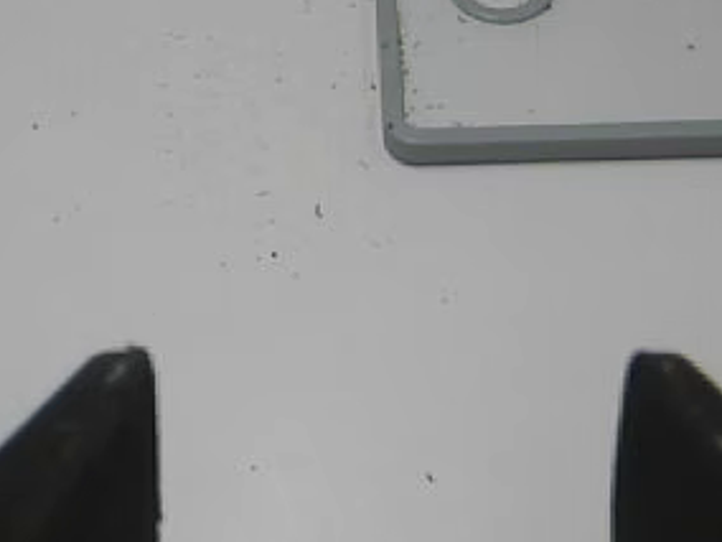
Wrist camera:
Taking depth into account, what's the distance between pixel (575, 171) and pixel (69, 13)? Roughly is fine. Tell me briefly. -> Just about 8 in.
Estimate the distance from the camera to pixel (69, 13). Roughly is fine. Tell me briefly. -> I'd estimate 18 in.
Quick check: how far is pixel (313, 21) from pixel (13, 260)? Roughly is fine. Tell me briefly. -> The distance is about 6 in.
Find the distance between pixel (313, 21) and the camera. Roughly is fine. Tell me briefly. -> Looks like 18 in.
I'm checking: pixel (575, 171) further than 30 in from the camera? Yes or no? -> no
Between pixel (690, 438) and pixel (700, 34), which is at greater depth? Tell me briefly. -> Pixel (700, 34) is further.
How far is pixel (13, 260) from where the picture was taken? Roughly is fine. Tell me briefly. -> Around 16 in.
Where along the depth axis is pixel (82, 138), counting from the camera? Roughly is fine. Tell me briefly. -> Maybe 17 in.
